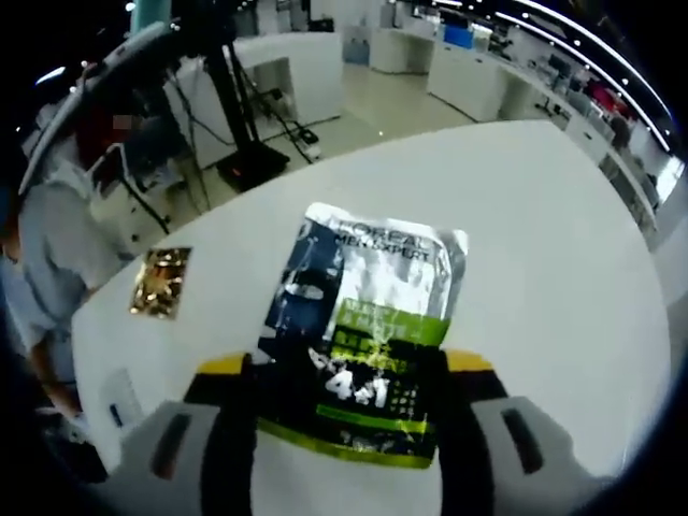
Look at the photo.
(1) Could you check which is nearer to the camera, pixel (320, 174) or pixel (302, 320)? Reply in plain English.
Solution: It's pixel (302, 320).
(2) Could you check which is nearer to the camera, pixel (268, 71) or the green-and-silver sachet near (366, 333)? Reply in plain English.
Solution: It's the green-and-silver sachet near (366, 333).
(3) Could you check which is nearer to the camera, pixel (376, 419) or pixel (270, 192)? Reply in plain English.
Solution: It's pixel (376, 419).
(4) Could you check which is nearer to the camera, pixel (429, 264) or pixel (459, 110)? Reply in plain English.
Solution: It's pixel (429, 264).
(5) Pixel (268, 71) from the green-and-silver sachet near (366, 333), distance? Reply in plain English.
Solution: About 1.858 metres, straight-line.
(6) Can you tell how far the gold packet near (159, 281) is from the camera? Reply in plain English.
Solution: Looks like 0.141 metres.
